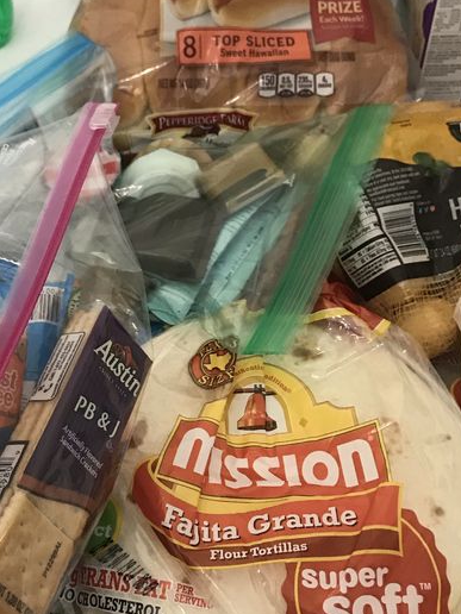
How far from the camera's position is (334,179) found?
69 cm

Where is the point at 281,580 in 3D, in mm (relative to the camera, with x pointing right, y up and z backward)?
(29, -158, -539)

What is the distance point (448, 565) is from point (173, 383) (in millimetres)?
198

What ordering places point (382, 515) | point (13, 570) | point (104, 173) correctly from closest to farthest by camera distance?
1. point (13, 570)
2. point (382, 515)
3. point (104, 173)

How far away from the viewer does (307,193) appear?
27.0 inches

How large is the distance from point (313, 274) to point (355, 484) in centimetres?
16

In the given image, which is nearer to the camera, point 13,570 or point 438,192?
point 13,570

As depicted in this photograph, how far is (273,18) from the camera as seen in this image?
76cm

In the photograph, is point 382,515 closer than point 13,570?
No

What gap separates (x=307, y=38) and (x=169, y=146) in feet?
0.52

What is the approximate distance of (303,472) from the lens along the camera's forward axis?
56 cm

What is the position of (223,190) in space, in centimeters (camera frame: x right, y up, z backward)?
(-1, 9, -69)

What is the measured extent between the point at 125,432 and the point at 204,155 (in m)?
0.28

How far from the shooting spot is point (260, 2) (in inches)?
29.9

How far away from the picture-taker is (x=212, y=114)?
29.2 inches

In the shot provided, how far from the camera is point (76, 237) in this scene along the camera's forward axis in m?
0.56

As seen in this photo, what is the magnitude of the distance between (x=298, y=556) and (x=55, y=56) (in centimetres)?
48

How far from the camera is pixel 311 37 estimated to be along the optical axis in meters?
0.76

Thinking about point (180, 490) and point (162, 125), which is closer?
point (180, 490)

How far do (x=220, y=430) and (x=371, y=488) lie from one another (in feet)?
0.32

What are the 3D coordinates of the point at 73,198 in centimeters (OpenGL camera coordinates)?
(-9, 6, -50)

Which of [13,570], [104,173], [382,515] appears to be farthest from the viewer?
[104,173]

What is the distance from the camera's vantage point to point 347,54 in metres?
0.76
